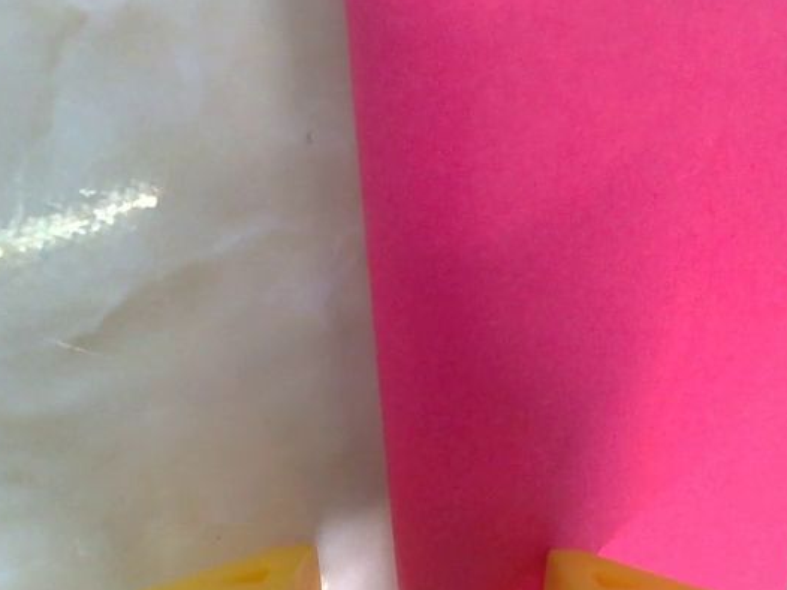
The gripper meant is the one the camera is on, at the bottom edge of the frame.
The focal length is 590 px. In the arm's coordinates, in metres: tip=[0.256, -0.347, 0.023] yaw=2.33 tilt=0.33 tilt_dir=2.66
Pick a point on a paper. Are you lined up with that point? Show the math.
Paper: at (605, 279)
Where the gripper would land: (426, 559)
Gap right in the image ≈ 0.027 m
Gap up in the image ≈ 0.046 m
Image right, in the arm's axes = (cos(yaw), sin(yaw)) = (cos(2.33), sin(2.33)) = (-0.688, 0.725)
Image up, in the arm's axes = (-sin(yaw), cos(yaw)) = (-0.725, -0.688)
Move = gap right × image right + gap up × image up = 0.027 × (-0.688, 0.725) + 0.046 × (-0.725, -0.688) = (-0.052, -0.012) m
Target = tip + move = (0.256, -0.347) + (-0.052, -0.012) = (0.204, -0.359) m
Length of the move = √((-0.052)² + (-0.012)²) = 0.053 m
Lined up (within 0.02 m)? 0.053 ≥ 0.02, so no
